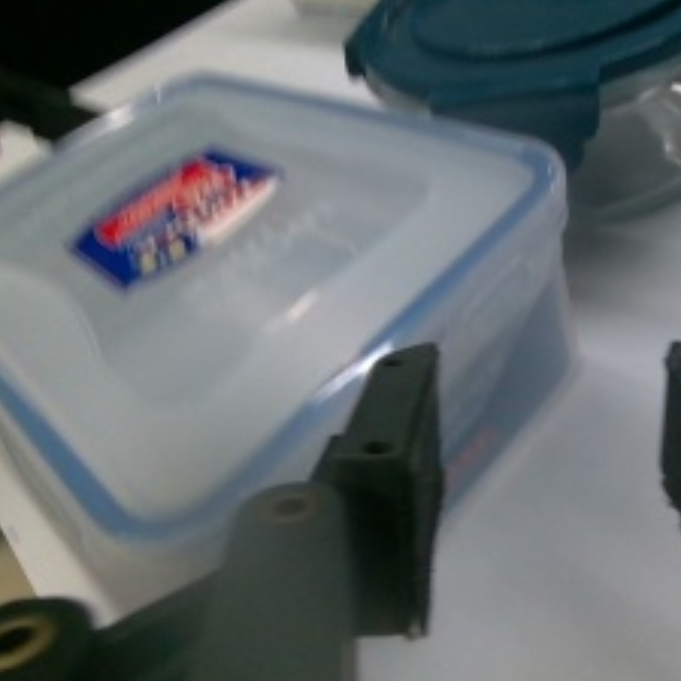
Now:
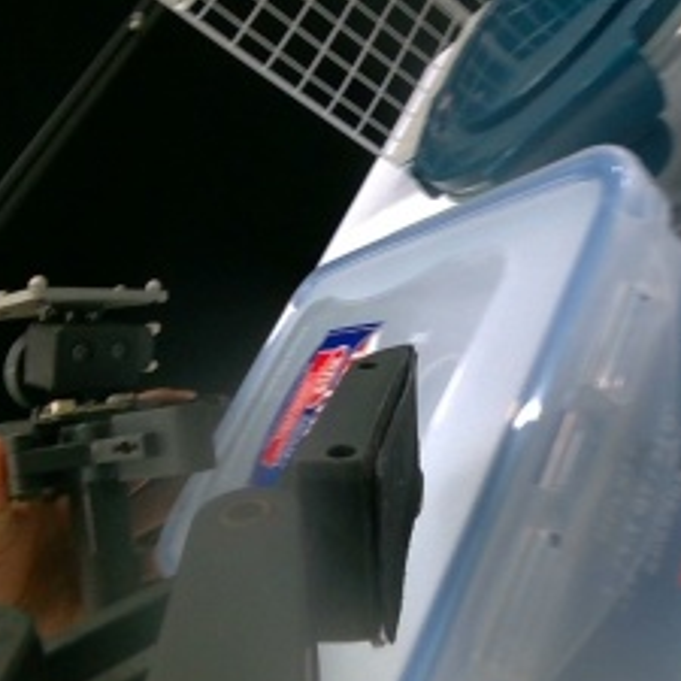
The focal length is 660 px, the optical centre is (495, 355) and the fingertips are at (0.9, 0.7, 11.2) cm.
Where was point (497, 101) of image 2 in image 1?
[460, 39]
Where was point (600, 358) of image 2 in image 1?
[480, 306]
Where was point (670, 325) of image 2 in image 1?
[530, 302]
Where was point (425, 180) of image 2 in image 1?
[356, 57]
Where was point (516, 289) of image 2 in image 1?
[431, 218]
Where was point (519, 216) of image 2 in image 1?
[452, 157]
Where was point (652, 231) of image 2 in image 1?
[553, 230]
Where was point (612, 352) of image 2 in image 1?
[489, 305]
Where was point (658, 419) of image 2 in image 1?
[489, 363]
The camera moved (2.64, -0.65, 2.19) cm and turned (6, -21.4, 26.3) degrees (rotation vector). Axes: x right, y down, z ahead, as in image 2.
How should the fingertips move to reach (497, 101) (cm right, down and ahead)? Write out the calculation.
In image 1: (460, 39)
Lens distortion: small
Corrected for the turn = (460, 39) rotated by (-6, 21.4, -26.3) degrees = (580, 107)
Disparity in x = 580 - 497 = 83 px
Pixels from centre = 580 - 495 = 85 px
Depth = (focal length * move right - pixels from centre * move ahead) / disparity = (660 * 2.64 - 85 * 2.19) / 83 = (1742.4 - 186.15) / 83 = 1556.25 / 83 = 18.8 cm
Right of the camera = (x - centre x) * depth / focal length = (497 - 495) * 18.8 / 660 = 0.1 cm
Down from the camera = (y - centre y) * depth / focal length = (101 - 355) * 18.8 / 660 = -7.2 cm
From the fingertips = (right, down, depth) - fingertips = (0.1, -7.2, 18.8) - (0.9, 0.7, 11.2) = (-0.8, -7.9, 7.6) cm
Is that point where the fingertips would close? no
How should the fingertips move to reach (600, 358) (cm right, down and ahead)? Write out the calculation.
In image 1: (480, 306)
Lens distortion: small
Corrected for the turn = (480, 306) rotated by (-6, 21.4, -26.3) degrees = (721, 327)
Disparity in x = 721 - 600 = 121 px
Pixels from centre = 721 - 495 = 226 px
Depth = (focal length * move right - pixels from centre * move ahead) / disparity = (660 * 2.64 - 226 * 2.19) / 121 = (1742.4 - 494.94) / 121 = 1247.46 / 121 = 10.3 cm
Right of the camera = (x - centre x) * depth / focal length = (600 - 495) * 10.3 / 660 = 1.6 cm
Down from the camera = (y - centre y) * depth / focal length = (358 - 355) * 10.3 / 660 = 0.0 cm
From the fingertips = (right, down, depth) - fingertips = (1.6, 0.0, 10.3) - (0.9, 0.7, 11.2) = (0.7, -0.7, -0.9) cm
Is that point where the fingertips would close? yes
